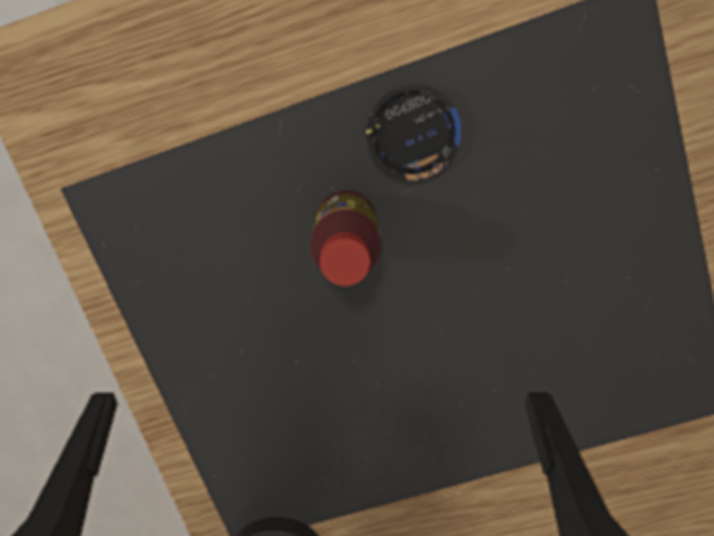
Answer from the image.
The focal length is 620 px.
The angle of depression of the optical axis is 70°.
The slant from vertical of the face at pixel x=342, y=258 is 90°.
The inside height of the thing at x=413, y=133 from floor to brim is 9 mm.
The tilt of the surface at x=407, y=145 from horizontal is 0°.
